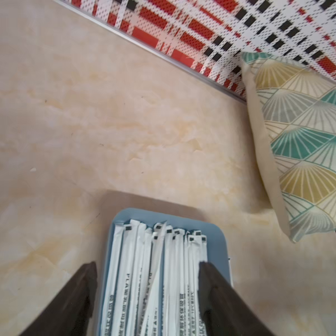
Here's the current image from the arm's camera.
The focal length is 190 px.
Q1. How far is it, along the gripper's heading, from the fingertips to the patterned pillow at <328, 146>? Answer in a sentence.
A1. Measured along the approach axis, the fingertips are short of the patterned pillow at <328, 146> by 25.4 cm.

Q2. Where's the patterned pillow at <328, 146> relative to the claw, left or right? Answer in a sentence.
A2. With respect to the fingers, the patterned pillow at <328, 146> is located on the right.

